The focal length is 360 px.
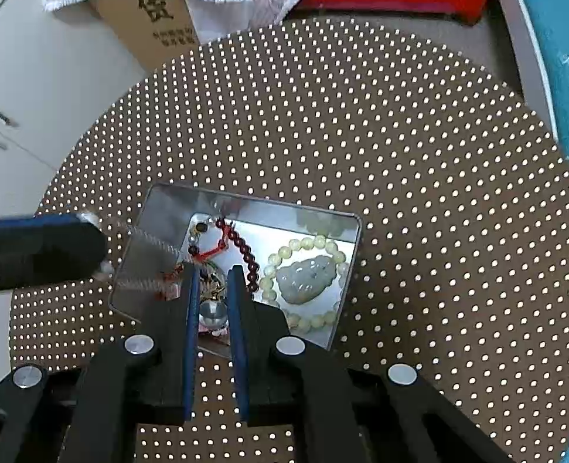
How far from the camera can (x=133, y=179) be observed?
31.5 cm

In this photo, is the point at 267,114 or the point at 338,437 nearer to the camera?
the point at 338,437

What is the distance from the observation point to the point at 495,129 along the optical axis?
0.247 metres

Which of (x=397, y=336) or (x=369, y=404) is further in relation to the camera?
(x=397, y=336)

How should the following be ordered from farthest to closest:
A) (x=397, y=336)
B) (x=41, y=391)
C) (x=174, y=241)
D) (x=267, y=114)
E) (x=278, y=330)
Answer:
(x=267, y=114)
(x=174, y=241)
(x=397, y=336)
(x=278, y=330)
(x=41, y=391)

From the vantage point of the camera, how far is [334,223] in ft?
0.718

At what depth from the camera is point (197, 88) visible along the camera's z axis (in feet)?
1.071

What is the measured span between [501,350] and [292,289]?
15.7 centimetres

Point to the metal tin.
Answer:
(350, 241)

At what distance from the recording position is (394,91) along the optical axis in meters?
0.277

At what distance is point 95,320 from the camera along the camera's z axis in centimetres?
27.9

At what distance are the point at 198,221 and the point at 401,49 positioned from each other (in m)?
0.235

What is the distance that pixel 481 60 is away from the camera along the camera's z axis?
98.4 cm

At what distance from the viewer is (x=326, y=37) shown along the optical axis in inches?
12.23

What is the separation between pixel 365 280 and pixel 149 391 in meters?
0.194

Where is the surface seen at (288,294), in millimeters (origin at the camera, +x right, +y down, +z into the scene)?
(4, 43, 247)

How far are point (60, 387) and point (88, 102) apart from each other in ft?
3.657

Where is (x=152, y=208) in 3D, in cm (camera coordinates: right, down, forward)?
(-8.8, -1.4, 22.8)
